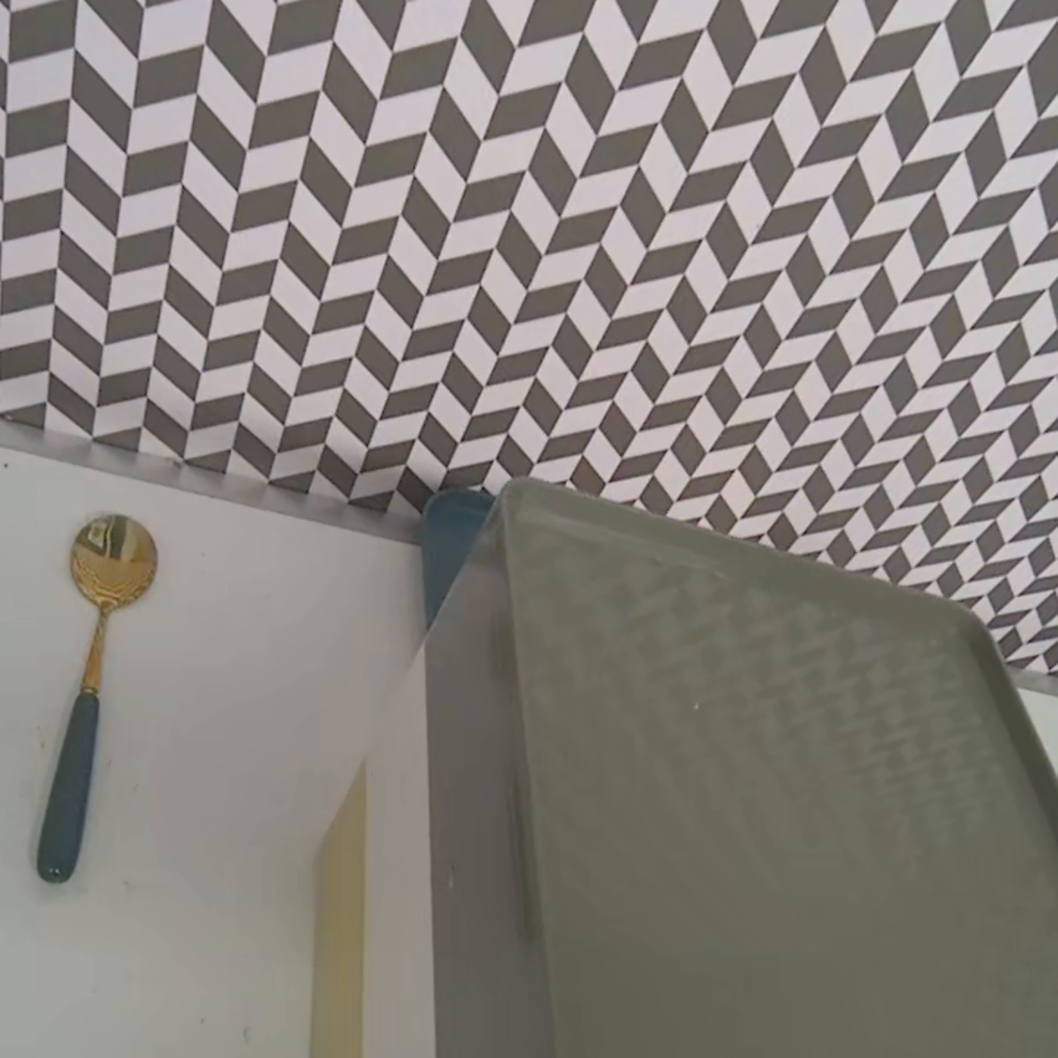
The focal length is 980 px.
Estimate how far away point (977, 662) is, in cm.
36.5
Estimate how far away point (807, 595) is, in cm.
34.8
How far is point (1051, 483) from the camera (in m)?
0.67
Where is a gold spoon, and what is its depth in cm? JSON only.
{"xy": [116, 559], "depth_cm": 49.6}
